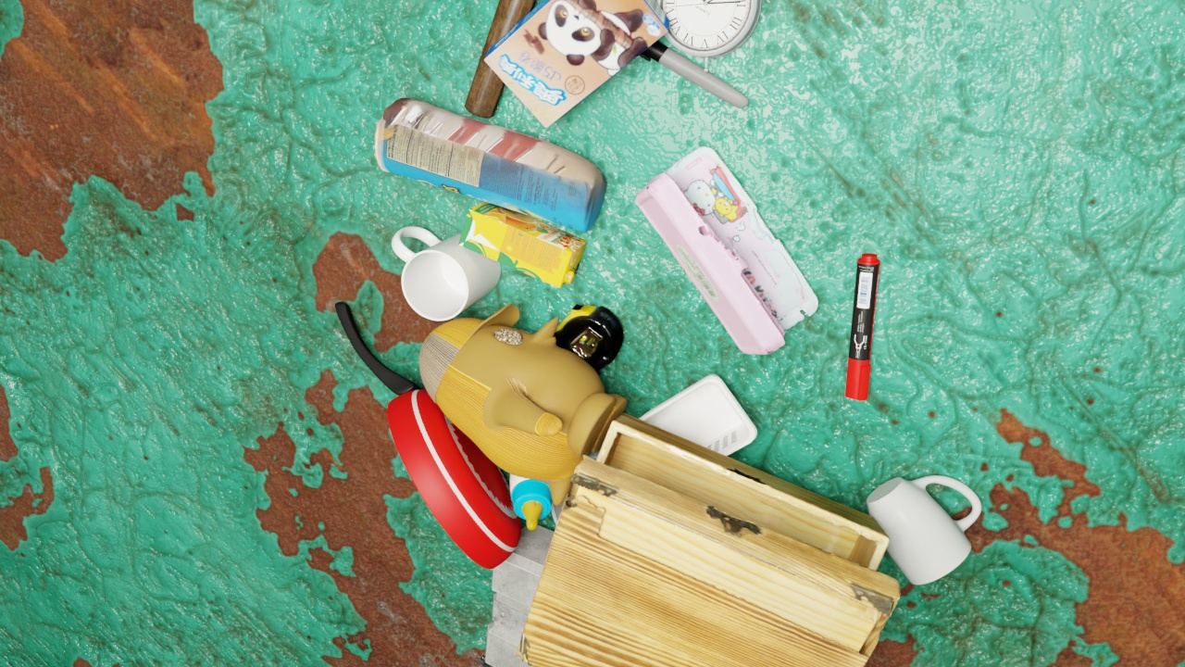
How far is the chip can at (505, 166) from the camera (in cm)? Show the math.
Opposite edges: (376, 128), (603, 198)
Physical size across the line of sight ~ 23.9 cm
Size in the image = sqrt((603 - 376)**2 + (198 - 128)**2) = 238 px
Focal length ~ 850 px
Depth = focal length * physical size / size in the image = 850 * 23.9 / 238 = 85.4 cm
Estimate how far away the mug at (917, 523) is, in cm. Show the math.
Opposite edges: (868, 511), (981, 511)
Physical size across the line of sight ~ 11.4 cm
Size in the image = 981 - 868 = 113 px
Depth = focal length * physical size / size in the image = 850 * 11.4 / 113 = 85.8 cm
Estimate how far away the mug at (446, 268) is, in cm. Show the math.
Opposite edges: (401, 274), (500, 274)
Physical size across the line of sight ~ 10.4 cm
Size in the image = 500 - 401 = 99 px
Depth = focal length * physical size / size in the image = 850 * 10.4 / 99 = 89.3 cm
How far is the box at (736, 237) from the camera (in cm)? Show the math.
Opposite edges: (661, 173), (782, 345)
Physical size across the line of sight ~ 20.5 cm
Size in the image = sqrt((782 - 661)**2 + (345 - 173)**2) = 210 px
Depth = focal length * physical size / size in the image = 850 * 20.5 / 210 = 83.0 cm
